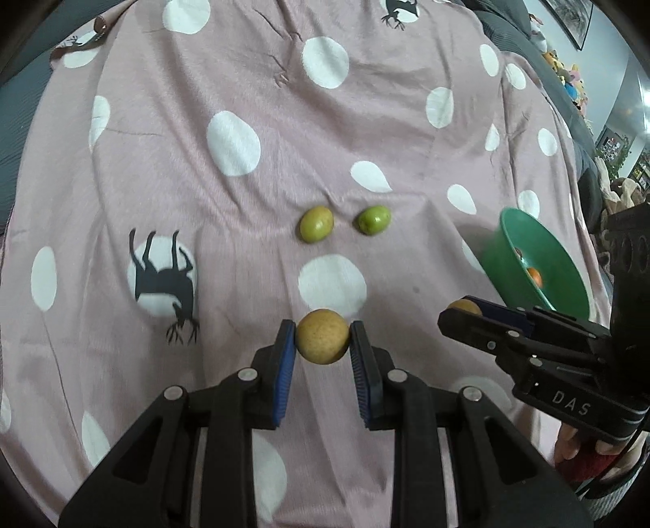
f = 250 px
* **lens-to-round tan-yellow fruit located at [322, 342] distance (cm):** 10.3
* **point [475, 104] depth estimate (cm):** 31.7
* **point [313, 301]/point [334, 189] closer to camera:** point [313, 301]
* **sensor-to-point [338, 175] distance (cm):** 29.9
